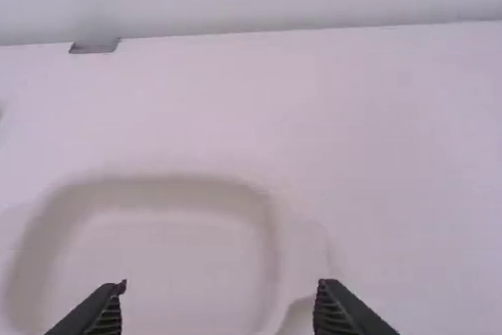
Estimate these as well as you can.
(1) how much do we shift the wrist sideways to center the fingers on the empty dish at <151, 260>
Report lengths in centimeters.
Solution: 5.3 centimeters left
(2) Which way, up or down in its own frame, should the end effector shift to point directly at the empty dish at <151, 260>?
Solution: down
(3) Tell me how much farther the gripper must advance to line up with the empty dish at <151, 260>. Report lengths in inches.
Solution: 6.7 inches
